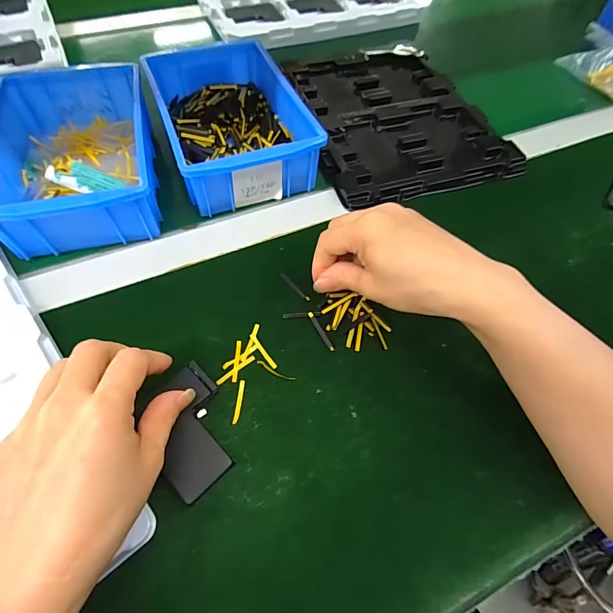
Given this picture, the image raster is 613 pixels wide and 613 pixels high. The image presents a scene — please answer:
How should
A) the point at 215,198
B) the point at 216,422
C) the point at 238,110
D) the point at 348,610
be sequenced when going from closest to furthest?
the point at 348,610 < the point at 216,422 < the point at 215,198 < the point at 238,110

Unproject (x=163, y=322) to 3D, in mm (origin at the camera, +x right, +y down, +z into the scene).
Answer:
(-114, 12, 297)

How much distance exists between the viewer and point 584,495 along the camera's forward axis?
234mm

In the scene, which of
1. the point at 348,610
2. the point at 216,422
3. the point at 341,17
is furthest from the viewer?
the point at 341,17

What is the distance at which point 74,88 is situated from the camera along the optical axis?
38.8cm

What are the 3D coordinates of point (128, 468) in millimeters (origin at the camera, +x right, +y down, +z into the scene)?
(-90, 82, 189)

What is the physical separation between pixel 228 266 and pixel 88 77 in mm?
259

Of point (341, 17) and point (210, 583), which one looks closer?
point (210, 583)

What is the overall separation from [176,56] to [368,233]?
34.0 cm

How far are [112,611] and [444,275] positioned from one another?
0.264 meters

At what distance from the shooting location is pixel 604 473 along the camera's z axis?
21.8 cm

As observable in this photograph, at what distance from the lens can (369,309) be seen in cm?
30.7

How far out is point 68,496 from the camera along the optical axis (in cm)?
17.2

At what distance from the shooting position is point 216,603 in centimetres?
20.9

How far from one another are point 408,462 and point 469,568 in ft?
0.216

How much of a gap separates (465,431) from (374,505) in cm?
8.5

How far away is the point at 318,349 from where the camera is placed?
0.294 meters

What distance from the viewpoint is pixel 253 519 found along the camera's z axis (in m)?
0.234

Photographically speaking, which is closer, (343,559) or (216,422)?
(343,559)

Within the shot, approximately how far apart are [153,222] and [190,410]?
17.4cm

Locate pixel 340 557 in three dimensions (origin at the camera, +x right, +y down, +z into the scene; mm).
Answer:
(20, 151, 225)

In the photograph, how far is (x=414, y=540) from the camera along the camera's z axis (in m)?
0.231

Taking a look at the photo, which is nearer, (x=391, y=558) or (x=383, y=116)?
(x=391, y=558)
